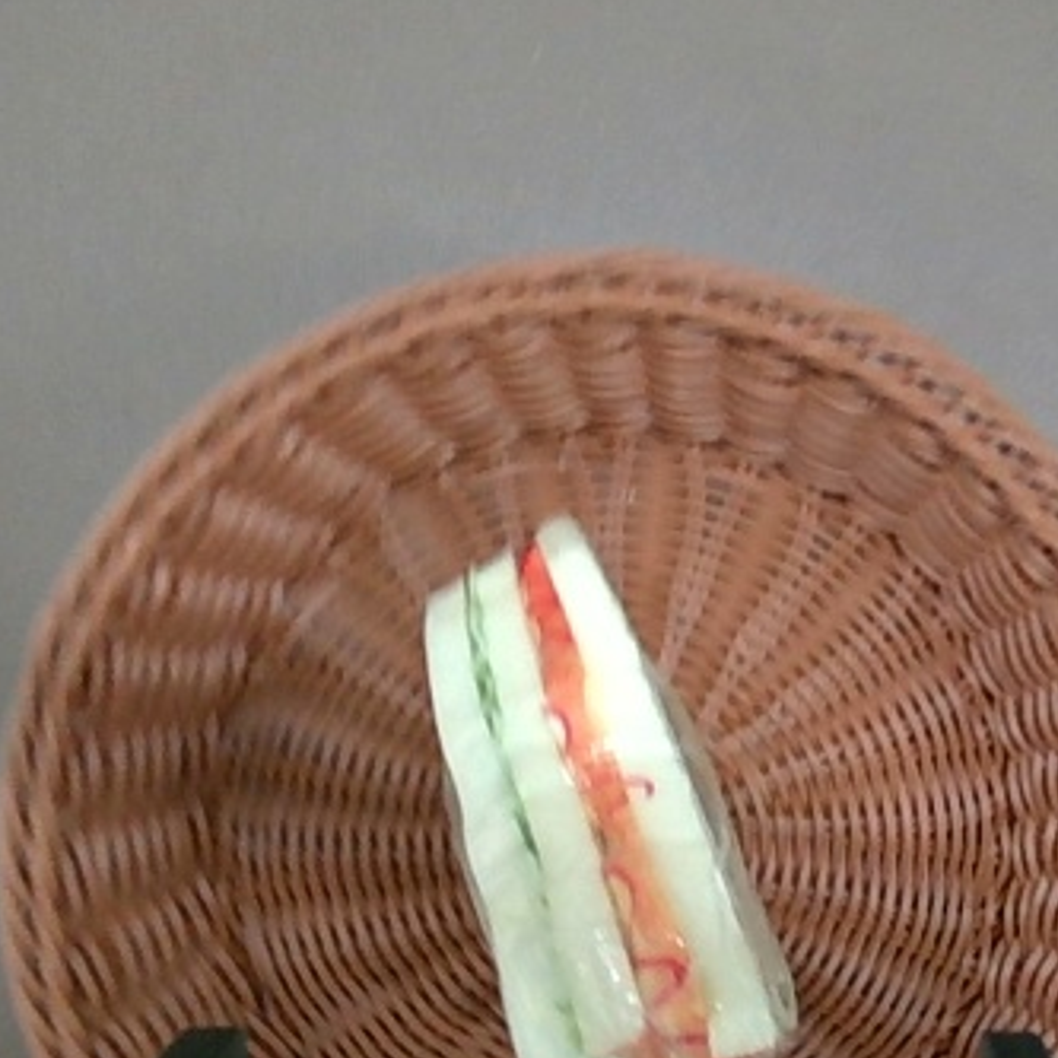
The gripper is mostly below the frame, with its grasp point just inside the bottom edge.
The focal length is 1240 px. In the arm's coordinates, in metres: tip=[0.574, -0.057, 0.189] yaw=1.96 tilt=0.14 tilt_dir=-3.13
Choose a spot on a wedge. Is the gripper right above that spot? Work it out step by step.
Wedge: at (608, 856)
Spot straight below the gripper: (629, 917)
Offset right in the image ≈ -0.005 m
Offset up in the image ≈ 0.010 m
Image right, in the arm's axes = (cos(yaw), sin(yaw)) = (cos(1.96), sin(1.96)) = (-0.379, 0.925)
Image up, in the arm's axes = (-sin(yaw), cos(yaw)) = (-0.925, -0.379)
Move = offset right × image right + offset up × image up = -0.005 × (-0.379, 0.925) + 0.010 × (-0.925, -0.379) = (-0.007, -0.008) m
Target = tip + move = (0.574, -0.057) + (-0.007, -0.008) = (0.567, -0.065) m
Distance to move = √((-0.007)² + (-0.008)²) = 0.011 m
Lined up (within 0.02 m)? 0.011 < 0.02, so yes
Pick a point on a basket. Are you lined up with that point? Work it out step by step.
Basket: at (166, 675)
Spot straight below the gripper: (629, 917)
Offset right in the image ≈ -0.118 m
Offset up in the image ≈ 0.044 m
Image right, in the arm's axes = (cos(yaw), sin(yaw)) = (cos(1.96), sin(1.96)) = (-0.379, 0.925)
Image up, in the arm's axes = (-sin(yaw), cos(yaw)) = (-0.925, -0.379)
Move = offset right × image right + offset up × image up = -0.118 × (-0.379, 0.925) + 0.044 × (-0.925, -0.379) = (0.004, -0.126) m
Target = tip + move = (0.574, -0.057) + (0.004, -0.126) = (0.578, -0.183) m
Distance to move = √(0.004² + (-0.126)²) = 0.126 m
Lined up (within 0.02 m)? 0.126 ≥ 0.02, so no
